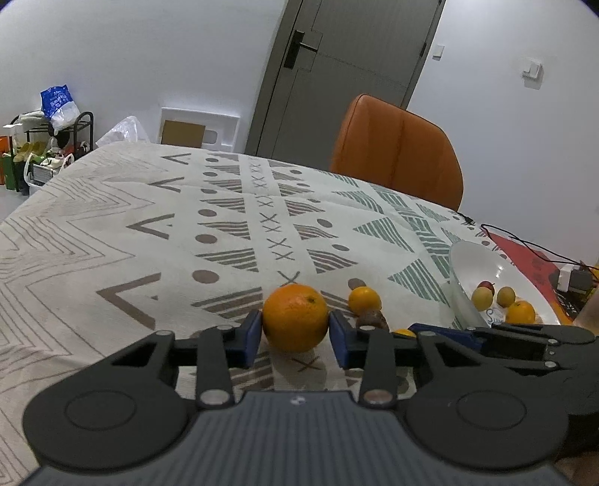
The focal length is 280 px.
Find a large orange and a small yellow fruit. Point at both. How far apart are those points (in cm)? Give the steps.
Large orange: pixel (294, 313), depth: about 14.2 cm
Small yellow fruit: pixel (481, 299), depth: about 24.6 cm
Difference in the image plane: about 19.9 cm
Depth difference = 24.6 - 14.2 = 10.4 cm
Straight-line distance = sqrt(difference in the image plane^2 + depth difference^2) = sqrt(19.9^2 + 10.4^2) = 22.5 cm
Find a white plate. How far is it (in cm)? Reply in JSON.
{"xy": [473, 264], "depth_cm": 30.0}
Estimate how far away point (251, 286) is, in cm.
19.4
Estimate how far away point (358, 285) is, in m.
0.236
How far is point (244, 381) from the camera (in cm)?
14.4
